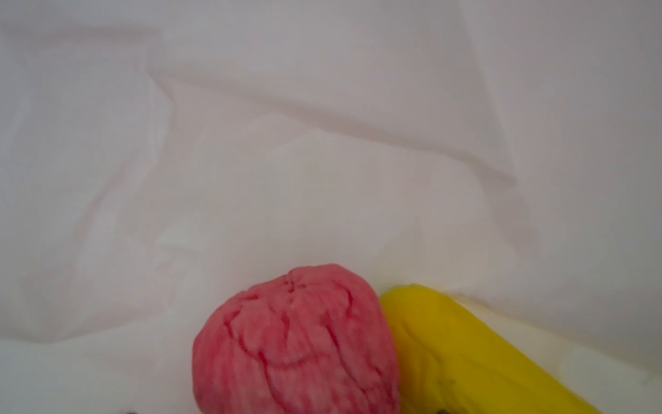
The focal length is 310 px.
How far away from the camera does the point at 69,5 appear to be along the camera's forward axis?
175 mm

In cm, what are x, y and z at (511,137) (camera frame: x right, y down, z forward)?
(10.0, -3.5, 20.2)

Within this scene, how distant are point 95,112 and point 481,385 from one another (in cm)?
21.6

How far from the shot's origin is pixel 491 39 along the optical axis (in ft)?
0.70

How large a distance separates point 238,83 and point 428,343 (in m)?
0.16

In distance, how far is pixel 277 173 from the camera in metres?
0.18

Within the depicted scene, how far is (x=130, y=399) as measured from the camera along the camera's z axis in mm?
122

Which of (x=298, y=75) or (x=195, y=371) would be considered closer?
(x=195, y=371)

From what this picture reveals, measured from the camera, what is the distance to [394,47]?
207 millimetres

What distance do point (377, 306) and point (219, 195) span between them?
10.4cm

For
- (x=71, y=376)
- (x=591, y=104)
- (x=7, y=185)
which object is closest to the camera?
(x=71, y=376)

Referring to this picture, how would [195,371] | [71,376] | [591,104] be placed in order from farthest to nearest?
[591,104] > [71,376] > [195,371]

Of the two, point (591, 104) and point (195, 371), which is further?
point (591, 104)

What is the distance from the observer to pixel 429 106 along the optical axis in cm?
20.2

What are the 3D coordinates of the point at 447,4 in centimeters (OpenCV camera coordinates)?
(6.7, -11.1, 21.6)

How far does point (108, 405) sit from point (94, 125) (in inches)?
5.43

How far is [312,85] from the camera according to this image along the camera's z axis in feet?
0.62

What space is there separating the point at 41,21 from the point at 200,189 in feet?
0.43

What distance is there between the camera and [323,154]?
0.604ft

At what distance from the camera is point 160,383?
0.418 feet

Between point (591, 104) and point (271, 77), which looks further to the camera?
point (591, 104)

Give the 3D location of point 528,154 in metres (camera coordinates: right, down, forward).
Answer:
(0.109, -0.025, 0.200)
